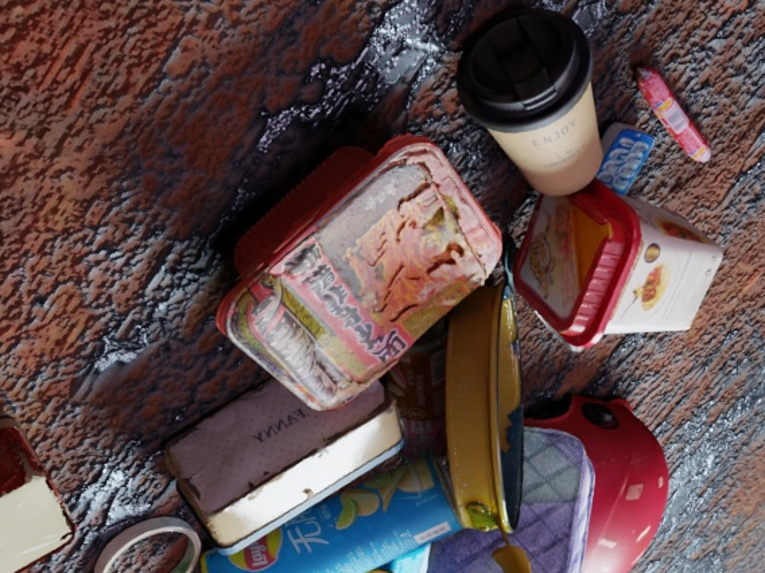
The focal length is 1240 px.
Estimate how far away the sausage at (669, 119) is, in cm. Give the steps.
Edges: (639, 66), (705, 162)
Real size across the line of sight ≈ 9.5 cm
Apparent size = sqrt((705 - 639)^2 + (162 - 66)^2) = 116 px
Distance = focal length * real size / apparent size = 1240 * 9.5 / 116 = 101.6 cm
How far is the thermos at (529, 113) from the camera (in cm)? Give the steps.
Edges: (543, 9), (544, 194)
Real size across the line of sight ≈ 12.9 cm
Apparent size = sqrt((544 - 543)^2 + (194 - 9)^2) = 185 px
Distance = focal length * real size / apparent size = 1240 * 12.9 / 185 = 86.5 cm
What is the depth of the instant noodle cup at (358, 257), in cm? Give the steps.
Edges: (251, 359), (457, 172)
Real size across the line of sight ≈ 19.2 cm
Apparent size = sqrt((457 - 251)^2 + (359 - 172)^2) = 278 px
Distance = focal length * real size / apparent size = 1240 * 19.2 / 278 = 85.6 cm
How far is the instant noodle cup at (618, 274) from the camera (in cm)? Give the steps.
Edges: (514, 265), (720, 264)
Real size across the line of sight ≈ 16.0 cm
Apparent size = sqrt((720 - 514)^2 + (265 - 264)^2) = 206 px
Distance = focal length * real size / apparent size = 1240 * 16.0 / 206 = 96.3 cm
